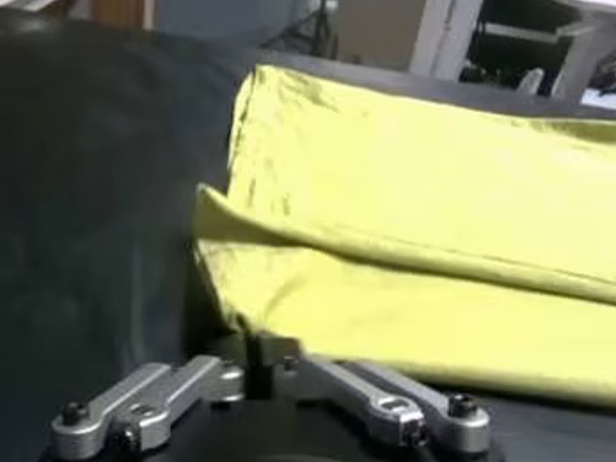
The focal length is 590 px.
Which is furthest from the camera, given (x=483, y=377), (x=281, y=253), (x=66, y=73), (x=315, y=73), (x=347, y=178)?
(x=315, y=73)

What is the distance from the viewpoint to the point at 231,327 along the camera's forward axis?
248 mm

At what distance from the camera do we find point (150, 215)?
0.298m

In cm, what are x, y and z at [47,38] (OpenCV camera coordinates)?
(-23.5, -17.4, 49.3)

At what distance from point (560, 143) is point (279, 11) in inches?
160.80

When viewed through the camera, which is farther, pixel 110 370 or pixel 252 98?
pixel 252 98

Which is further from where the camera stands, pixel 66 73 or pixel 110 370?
pixel 66 73

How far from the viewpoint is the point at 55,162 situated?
1.058 ft

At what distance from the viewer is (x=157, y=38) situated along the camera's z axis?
1.801 ft

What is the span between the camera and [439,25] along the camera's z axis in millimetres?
1180

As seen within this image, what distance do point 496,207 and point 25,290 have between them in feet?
0.926

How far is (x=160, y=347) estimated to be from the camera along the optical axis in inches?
8.79

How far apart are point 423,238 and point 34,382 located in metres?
0.215

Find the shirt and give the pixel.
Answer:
(512, 237)

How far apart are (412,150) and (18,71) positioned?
1.001 ft

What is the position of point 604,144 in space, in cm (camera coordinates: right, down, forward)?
(24.5, -7.3, 52.1)

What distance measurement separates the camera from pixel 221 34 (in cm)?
349.7

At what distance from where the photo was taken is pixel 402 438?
6.27 inches
